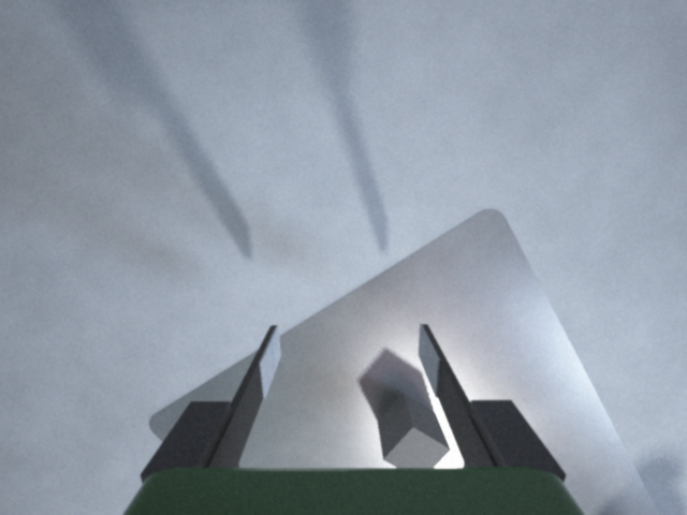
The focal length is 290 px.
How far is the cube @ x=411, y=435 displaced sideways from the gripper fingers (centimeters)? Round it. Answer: Around 4 cm right.
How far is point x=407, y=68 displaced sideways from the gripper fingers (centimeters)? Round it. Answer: Around 3 cm right.
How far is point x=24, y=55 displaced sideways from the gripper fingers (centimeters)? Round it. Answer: Around 17 cm left.
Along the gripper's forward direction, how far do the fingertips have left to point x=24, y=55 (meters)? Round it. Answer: I'd say 0.03 m.
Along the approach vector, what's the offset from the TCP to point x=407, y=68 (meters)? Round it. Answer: About 0.04 m.
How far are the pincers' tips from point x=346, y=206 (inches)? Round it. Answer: I estimate 3 in.
